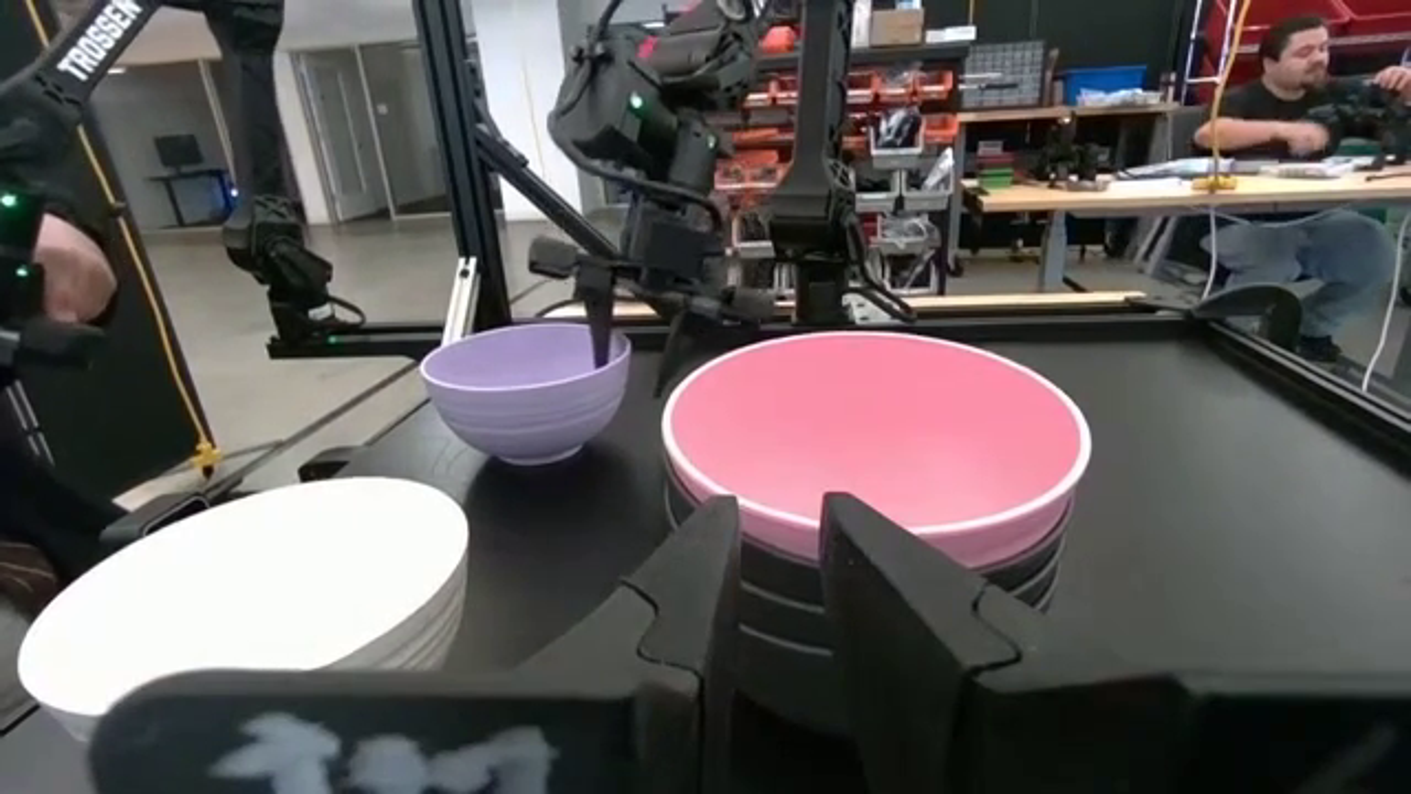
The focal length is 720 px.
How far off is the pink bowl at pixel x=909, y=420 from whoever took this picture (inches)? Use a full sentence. The pink bowl at pixel x=909, y=420 lies at roughly 12.4 inches from the camera.
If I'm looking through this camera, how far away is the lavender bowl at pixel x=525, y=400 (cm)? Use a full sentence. The lavender bowl at pixel x=525, y=400 sits 45.1 centimeters from the camera.
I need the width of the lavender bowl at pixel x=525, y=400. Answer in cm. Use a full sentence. In reality, the lavender bowl at pixel x=525, y=400 is 12.7 centimeters wide.
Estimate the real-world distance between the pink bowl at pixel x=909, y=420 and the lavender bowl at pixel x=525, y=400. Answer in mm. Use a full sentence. The actual distance between the pink bowl at pixel x=909, y=420 and the lavender bowl at pixel x=525, y=400 is close to 245 millimeters.
